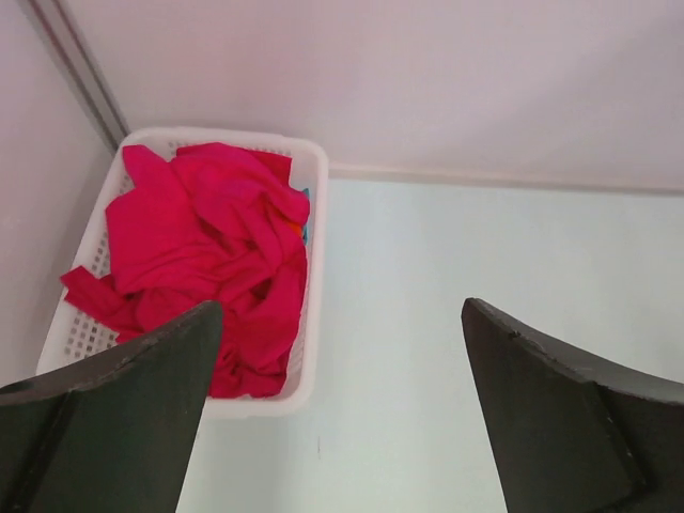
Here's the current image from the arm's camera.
Calculate the distance from the point at (369, 259) to the point at (282, 339). Measure in inches. Return JSON.
Answer:
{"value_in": 7.8}
Has the point at (119, 50) got more than 13 in of space between it and the camera? Return JSON.
Answer:
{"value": true}
What's the length of the vector from the point at (119, 50) to the point at (617, 174), in inches? Return JSON.
Answer:
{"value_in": 29.4}
Which is nearer to us in this shot, the point at (497, 374) or the point at (282, 339)? Return JSON.
Answer:
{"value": "point at (497, 374)"}
please estimate depth for the point at (288, 41)
Measure in inches. Return JSON.
Answer:
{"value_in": 18.7}
Tell me the distance from the camera to the point at (369, 259). Measure in inches. Return JSON.
Answer:
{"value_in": 23.0}
How far away does the point at (589, 133) sit from the point where this was shot, in inches? Return JSON.
Answer:
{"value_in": 23.7}
